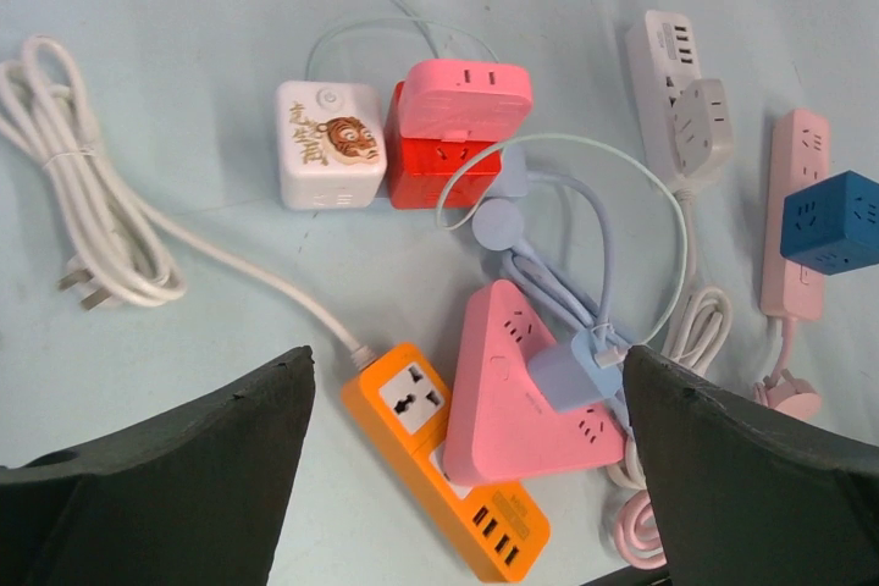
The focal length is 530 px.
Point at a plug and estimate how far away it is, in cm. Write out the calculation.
Position in the image: (468, 100)
Edges: (402, 96), (531, 106)
Span in the image = sqrt((531 - 402)^2 + (106 - 96)^2) = 129 px
Actual span: about 6.6 cm
Depth = focal length * actual span / span in the image = 530 * 6.6 / 129 = 27.1 cm
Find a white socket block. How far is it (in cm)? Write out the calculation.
Position in the image: (327, 112)
Edges: (329, 83), (335, 208)
Span in the image = sqrt((335 - 329)^2 + (208 - 83)^2) = 125 px
Actual span: about 7.3 cm
Depth = focal length * actual span / span in the image = 530 * 7.3 / 125 = 31.0 cm
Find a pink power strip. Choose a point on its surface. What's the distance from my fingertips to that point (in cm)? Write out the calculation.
Where the fingertips would meet: at (468, 361), depth: about 14.9 cm
Pink power strip: at (514, 440), depth: about 31.7 cm
Ahead = object depth - fingertip depth = 31.7 - 14.9 = 16.8 cm
Right of the fingertips: about 2.6 cm
Down from the fingertips: about 6.9 cm
Total distance = sqrt(ahead^2 + right^2 + down^2) = sqrt(16.8^2 + 2.6^2 + 6.9^2) = 18.3 cm
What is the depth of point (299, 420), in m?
0.136
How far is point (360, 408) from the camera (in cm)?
32.0
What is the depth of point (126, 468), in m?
0.069
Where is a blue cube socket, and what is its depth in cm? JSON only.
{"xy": [841, 214], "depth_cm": 40.5}
